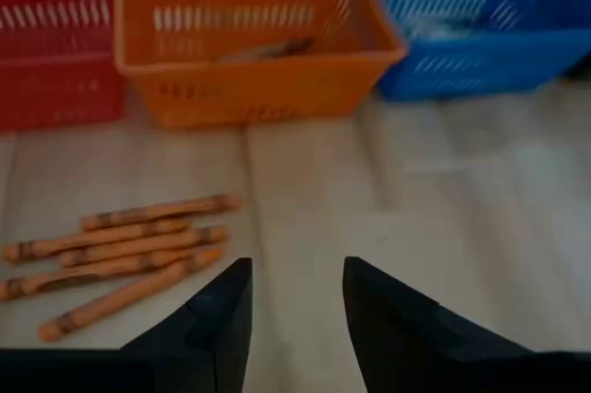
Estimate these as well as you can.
which direction does the red basket @ [0, 62] need to be dragged to reach the blue basket @ [493, 46], right or left?
Answer:
Right
gripper goes 5 cm forward, fingertips past the red basket @ [0, 62]?
Answer:
No
